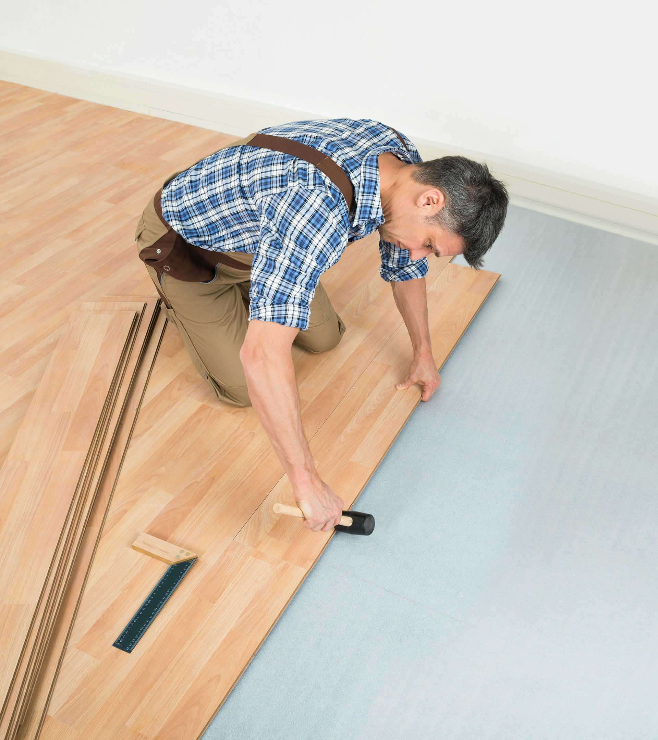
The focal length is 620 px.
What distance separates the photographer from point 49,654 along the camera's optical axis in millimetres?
1684

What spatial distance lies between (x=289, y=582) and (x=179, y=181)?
4.11ft

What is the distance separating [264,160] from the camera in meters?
1.62

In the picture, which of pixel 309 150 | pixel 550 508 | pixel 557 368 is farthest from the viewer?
pixel 557 368

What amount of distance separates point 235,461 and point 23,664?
866 mm

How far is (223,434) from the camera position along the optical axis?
2.29 meters

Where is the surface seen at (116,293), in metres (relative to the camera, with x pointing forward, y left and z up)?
(2.92, 1.01, 0.36)

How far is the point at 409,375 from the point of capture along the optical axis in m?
2.44

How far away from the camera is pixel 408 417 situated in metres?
2.36

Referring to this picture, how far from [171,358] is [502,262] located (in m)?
1.74

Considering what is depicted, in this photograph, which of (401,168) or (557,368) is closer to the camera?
(401,168)

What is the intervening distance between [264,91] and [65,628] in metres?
3.67

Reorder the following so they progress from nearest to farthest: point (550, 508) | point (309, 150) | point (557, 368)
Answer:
point (309, 150), point (550, 508), point (557, 368)

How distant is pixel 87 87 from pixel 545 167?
354 cm

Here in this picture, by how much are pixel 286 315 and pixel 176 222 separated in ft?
2.06

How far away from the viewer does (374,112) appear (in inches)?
156

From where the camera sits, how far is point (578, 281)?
3070 millimetres

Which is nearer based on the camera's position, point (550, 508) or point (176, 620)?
point (176, 620)

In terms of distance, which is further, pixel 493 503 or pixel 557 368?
pixel 557 368

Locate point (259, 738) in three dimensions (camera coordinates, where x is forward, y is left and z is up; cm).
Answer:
(158, 18, -94)

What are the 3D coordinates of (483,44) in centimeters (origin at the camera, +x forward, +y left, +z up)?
(342, -85, 180)

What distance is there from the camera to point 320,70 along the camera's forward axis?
3.97 meters

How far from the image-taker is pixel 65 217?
3436 millimetres
